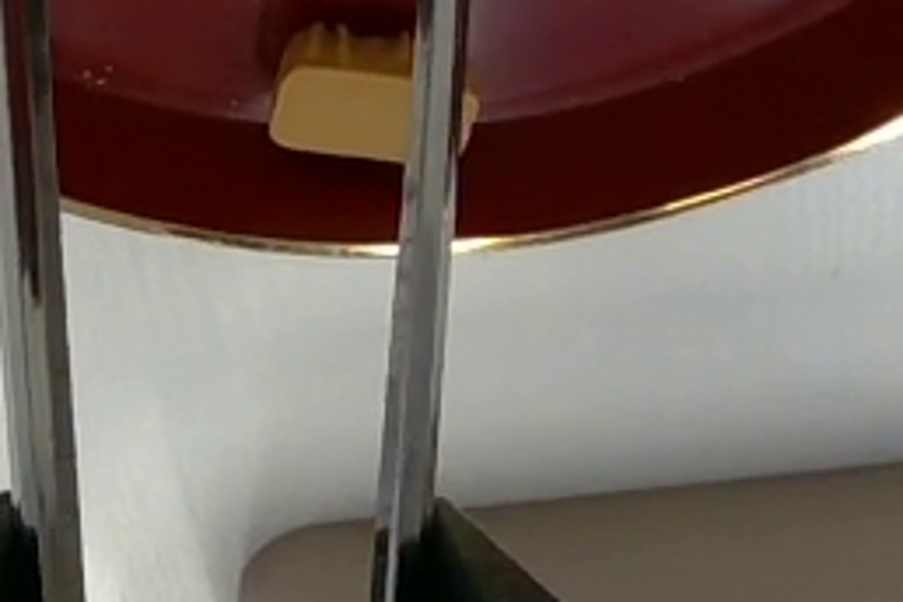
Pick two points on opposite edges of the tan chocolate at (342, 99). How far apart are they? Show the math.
Actual span ≈ 2.0 cm
Edge pixels: (336, 157), (350, 31)
Apparent span = √((350 − 336)² + (157 − 31)²) = 127 px
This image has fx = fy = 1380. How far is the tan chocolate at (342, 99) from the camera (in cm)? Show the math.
Distance = focal length × actual span ÷ apparent span = 1380 × 2.0 ÷ 127 = 21.7 cm
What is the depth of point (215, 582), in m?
0.315
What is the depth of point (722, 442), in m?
0.290
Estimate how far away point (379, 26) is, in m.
0.227
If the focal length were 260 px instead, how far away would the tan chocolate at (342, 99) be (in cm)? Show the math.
Distance = focal length × actual span ÷ apparent span = 260 × 2.0 ÷ 127 = 4.1 cm
